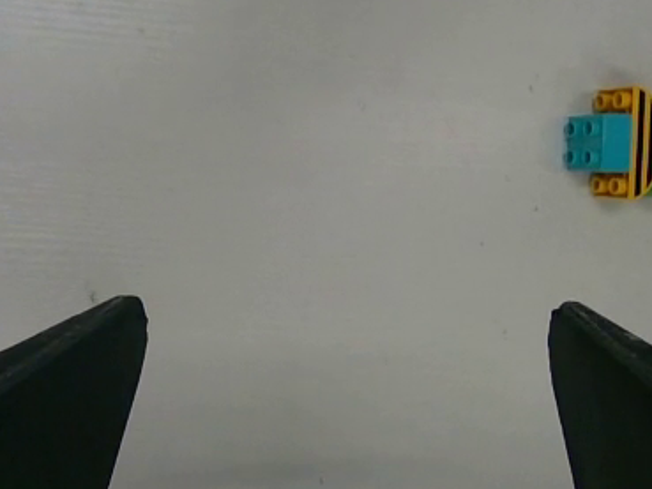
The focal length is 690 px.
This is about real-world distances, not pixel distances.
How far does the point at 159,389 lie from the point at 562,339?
24.9 cm

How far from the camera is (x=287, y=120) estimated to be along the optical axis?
34.2cm

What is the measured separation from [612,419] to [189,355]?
26.4 cm

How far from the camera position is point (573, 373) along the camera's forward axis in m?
0.128

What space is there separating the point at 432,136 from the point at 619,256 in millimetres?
144

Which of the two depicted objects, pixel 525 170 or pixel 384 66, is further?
pixel 525 170

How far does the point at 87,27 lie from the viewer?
0.312 metres

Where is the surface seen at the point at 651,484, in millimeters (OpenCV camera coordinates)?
(45, 33, 92)

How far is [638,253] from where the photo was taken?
0.413 metres

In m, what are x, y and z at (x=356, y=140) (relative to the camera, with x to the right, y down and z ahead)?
(0.016, -0.053, 0.354)

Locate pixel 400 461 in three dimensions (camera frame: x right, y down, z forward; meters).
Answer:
(0.042, 0.121, 0.384)

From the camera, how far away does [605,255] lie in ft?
1.330

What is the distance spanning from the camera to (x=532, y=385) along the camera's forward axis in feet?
1.320

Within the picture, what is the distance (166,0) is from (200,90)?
0.043 m

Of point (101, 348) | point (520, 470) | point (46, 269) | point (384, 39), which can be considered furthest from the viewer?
point (520, 470)

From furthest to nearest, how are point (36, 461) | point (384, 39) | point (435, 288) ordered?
point (435, 288) → point (384, 39) → point (36, 461)

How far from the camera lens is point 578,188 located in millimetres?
394

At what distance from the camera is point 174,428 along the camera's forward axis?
34.6cm

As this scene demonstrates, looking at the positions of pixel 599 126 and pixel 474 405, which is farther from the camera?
pixel 474 405

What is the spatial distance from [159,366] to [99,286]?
48 mm

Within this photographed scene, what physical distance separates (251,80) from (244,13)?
1.24 inches

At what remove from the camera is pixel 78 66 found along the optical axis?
0.313 meters

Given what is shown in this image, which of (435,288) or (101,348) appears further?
(435,288)
